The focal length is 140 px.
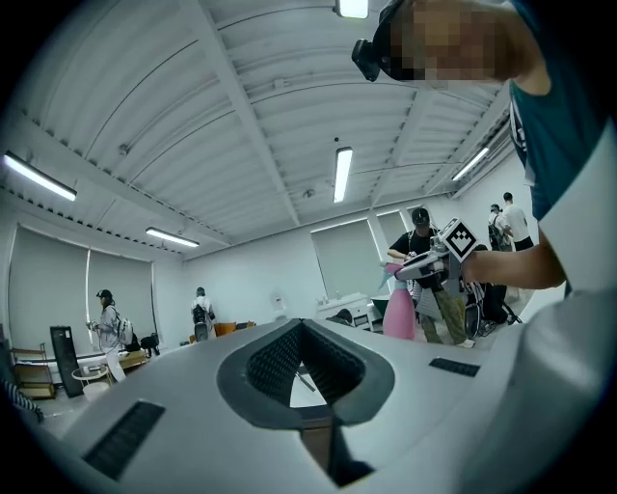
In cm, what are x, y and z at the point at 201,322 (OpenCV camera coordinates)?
(-242.5, 171.6, 262.5)

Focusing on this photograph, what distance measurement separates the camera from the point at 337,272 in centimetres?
363.8

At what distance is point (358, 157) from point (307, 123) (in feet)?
3.624

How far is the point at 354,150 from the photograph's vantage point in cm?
192.4

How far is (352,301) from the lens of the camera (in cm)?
291.5

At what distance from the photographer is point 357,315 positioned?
2822 mm

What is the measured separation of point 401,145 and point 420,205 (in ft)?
9.415

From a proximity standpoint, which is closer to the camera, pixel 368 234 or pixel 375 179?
pixel 375 179

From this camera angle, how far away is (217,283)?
377.6 centimetres

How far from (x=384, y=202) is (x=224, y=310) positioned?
17.668 ft

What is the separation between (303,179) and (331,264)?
218.9 centimetres

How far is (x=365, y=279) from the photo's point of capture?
355.6 cm

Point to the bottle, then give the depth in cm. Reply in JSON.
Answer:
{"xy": [398, 315], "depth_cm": 30.3}

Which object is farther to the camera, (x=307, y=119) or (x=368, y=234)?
(x=368, y=234)

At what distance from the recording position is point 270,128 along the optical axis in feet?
4.388

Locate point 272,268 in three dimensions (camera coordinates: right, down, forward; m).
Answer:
(-0.977, 0.576, 3.743)

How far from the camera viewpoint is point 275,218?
3.460 m
